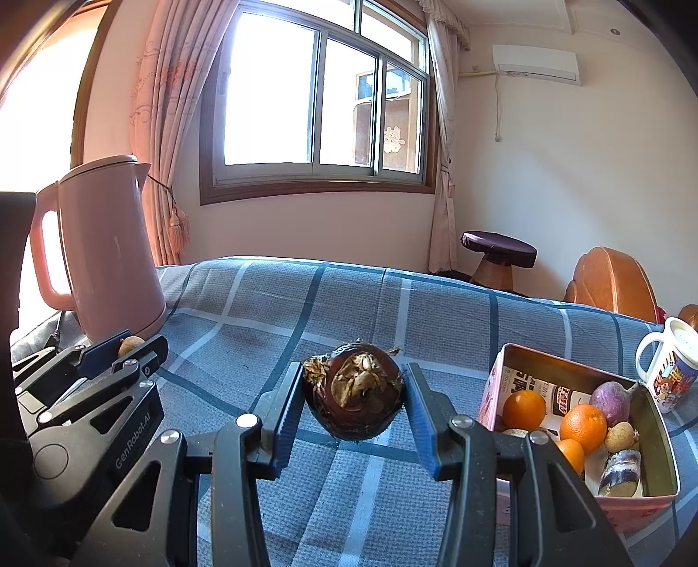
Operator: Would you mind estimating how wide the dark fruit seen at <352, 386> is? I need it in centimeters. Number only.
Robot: 4.0
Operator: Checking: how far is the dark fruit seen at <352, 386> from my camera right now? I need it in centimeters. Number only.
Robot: 10.0
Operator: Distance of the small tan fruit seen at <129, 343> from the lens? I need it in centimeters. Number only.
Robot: 12.4
